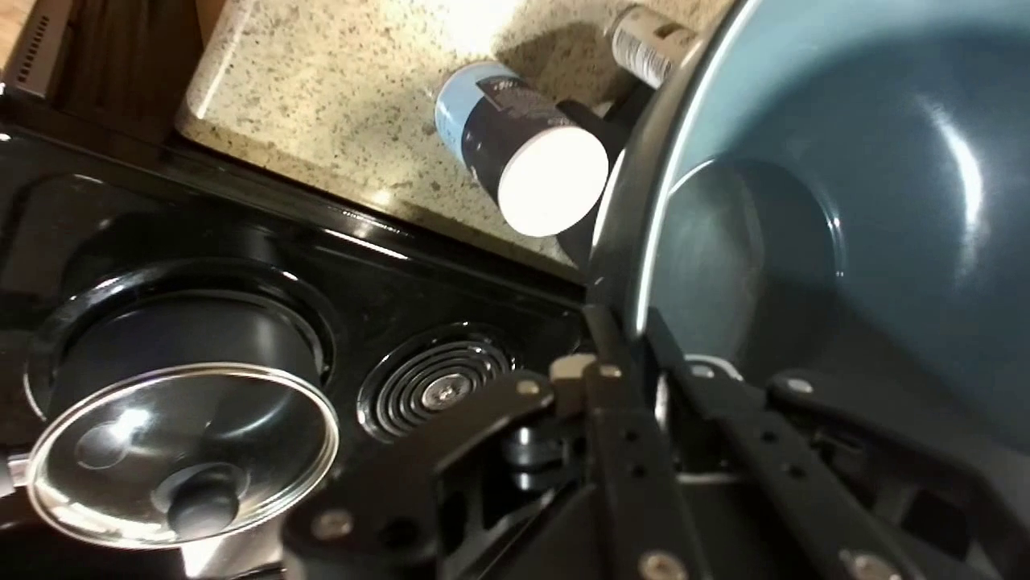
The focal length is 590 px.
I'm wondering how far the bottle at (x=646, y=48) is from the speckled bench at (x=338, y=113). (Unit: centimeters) Estimated: 25.3 cm.
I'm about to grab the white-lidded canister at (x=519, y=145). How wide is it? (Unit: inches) Somewhere near 3.1 in.
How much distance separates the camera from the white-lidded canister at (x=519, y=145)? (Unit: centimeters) Estimated at 39.7 cm.
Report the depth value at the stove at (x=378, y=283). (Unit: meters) The depth is 0.514 m.
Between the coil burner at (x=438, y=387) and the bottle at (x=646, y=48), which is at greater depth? It's the coil burner.
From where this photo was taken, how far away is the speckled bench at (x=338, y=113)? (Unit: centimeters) Depth: 46.4 cm.
